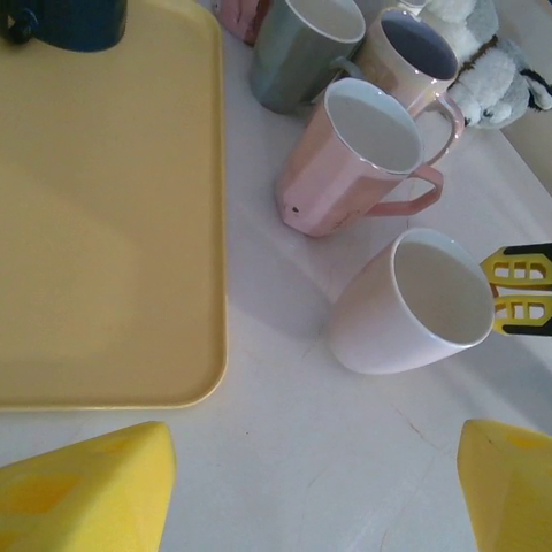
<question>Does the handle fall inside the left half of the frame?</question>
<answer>no</answer>
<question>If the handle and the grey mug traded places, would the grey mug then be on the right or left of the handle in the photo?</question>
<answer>right</answer>
